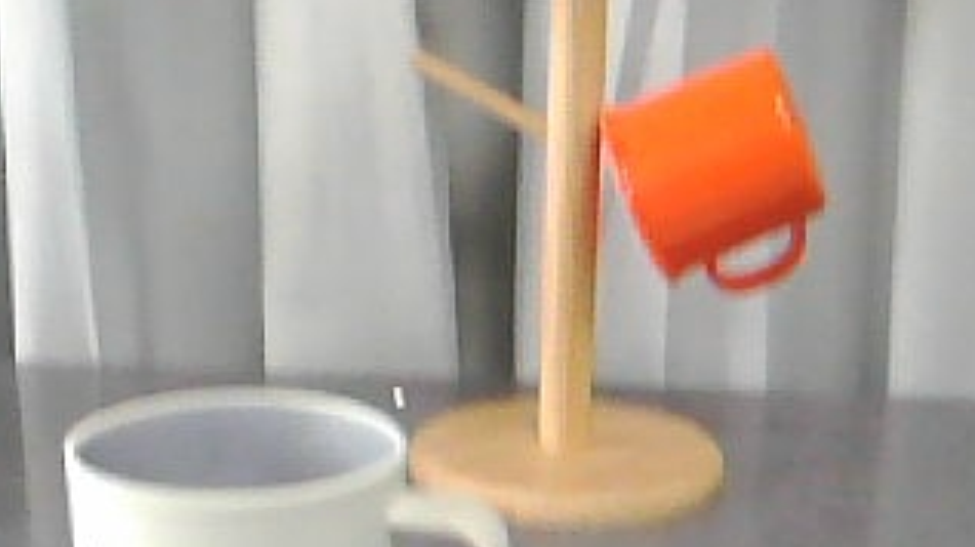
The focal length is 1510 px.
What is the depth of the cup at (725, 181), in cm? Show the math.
Real size ≈ 7.0 cm
Edge pixels: (633, 218), (811, 148)
Size in pixels = sqrt((811 - 633)^2 + (218 - 148)^2) = 191 px
Depth = focal length * real size / size in pixels = 1510 * 7.0 / 191 = 55.3 cm
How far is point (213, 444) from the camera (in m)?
0.402
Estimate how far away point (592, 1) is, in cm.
58.4
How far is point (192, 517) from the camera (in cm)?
32.8
